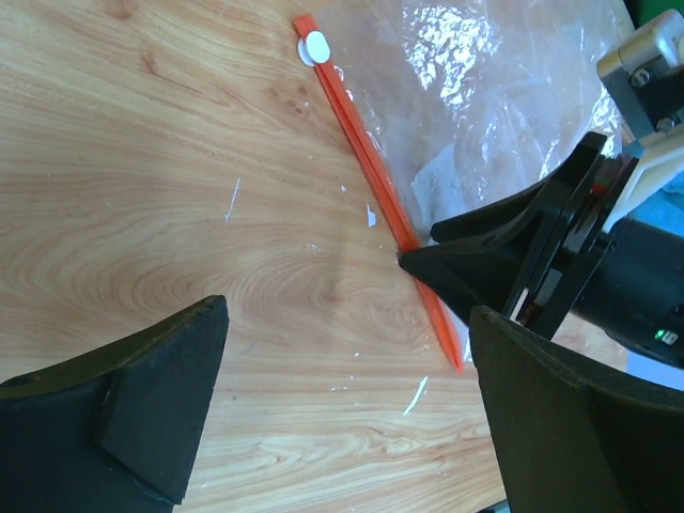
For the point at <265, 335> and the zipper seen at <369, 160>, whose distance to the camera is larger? zipper seen at <369, 160>
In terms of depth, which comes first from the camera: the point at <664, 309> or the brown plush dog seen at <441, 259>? not in frame
